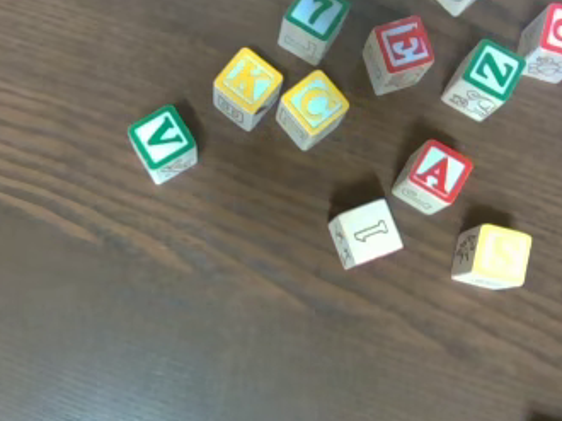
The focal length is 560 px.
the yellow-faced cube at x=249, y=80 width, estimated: 0.034 m.
